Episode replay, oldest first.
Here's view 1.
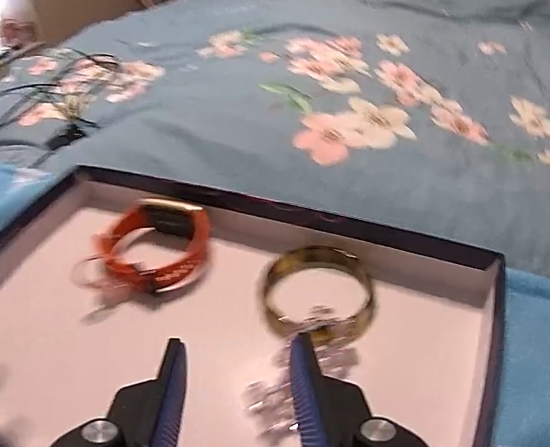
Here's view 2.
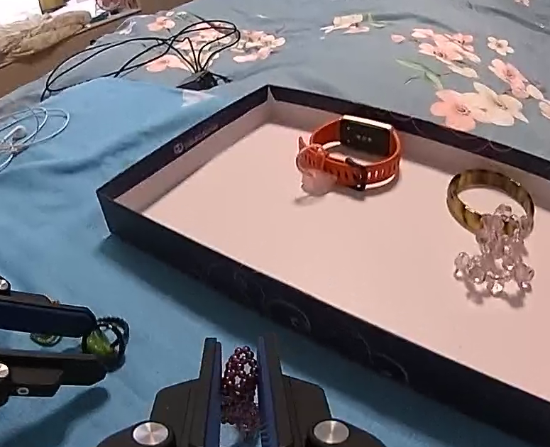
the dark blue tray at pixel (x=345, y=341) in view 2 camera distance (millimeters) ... 181
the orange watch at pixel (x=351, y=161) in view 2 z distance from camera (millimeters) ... 276
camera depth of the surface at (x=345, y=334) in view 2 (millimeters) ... 178
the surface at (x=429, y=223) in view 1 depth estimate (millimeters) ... 386
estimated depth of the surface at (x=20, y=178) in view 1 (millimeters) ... 363
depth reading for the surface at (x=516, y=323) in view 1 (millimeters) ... 203
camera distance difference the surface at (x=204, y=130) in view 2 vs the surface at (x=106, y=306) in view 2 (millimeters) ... 98
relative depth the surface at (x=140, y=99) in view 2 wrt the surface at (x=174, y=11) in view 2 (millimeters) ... -758
